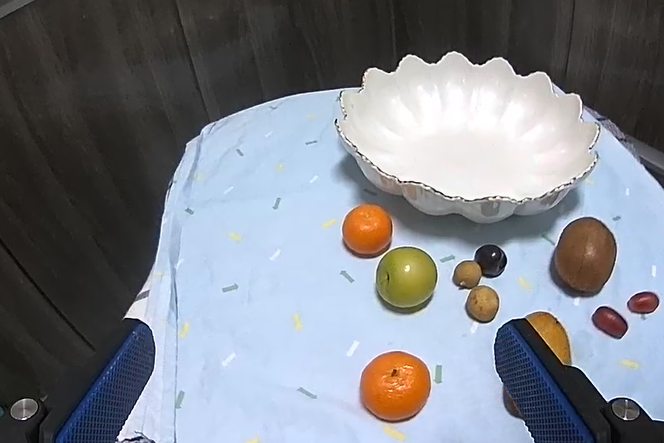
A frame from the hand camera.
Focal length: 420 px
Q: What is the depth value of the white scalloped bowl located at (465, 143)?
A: Estimated at 46.5 cm.
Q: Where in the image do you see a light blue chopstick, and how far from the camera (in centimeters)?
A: This image doesn't seem to have a light blue chopstick in it.
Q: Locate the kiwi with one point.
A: (585, 253)
